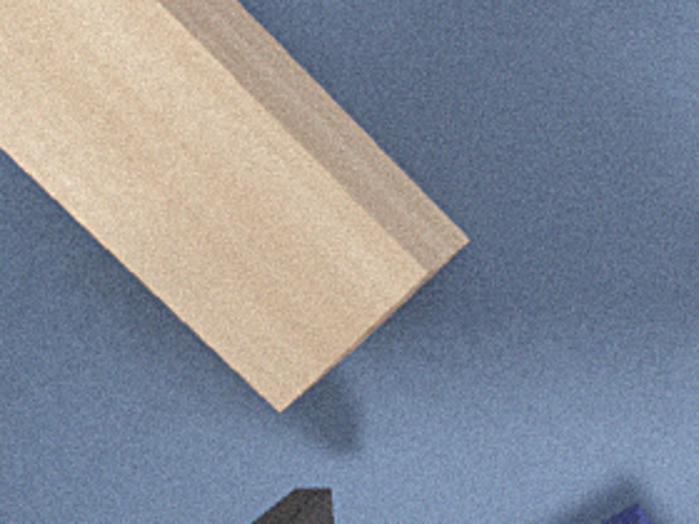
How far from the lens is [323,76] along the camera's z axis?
0.483 ft

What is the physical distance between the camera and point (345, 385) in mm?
156

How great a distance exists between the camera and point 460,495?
0.153 meters

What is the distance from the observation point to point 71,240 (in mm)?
168

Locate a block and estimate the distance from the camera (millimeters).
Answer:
[190,148], 121 millimeters

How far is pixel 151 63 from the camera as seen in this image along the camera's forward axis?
121mm
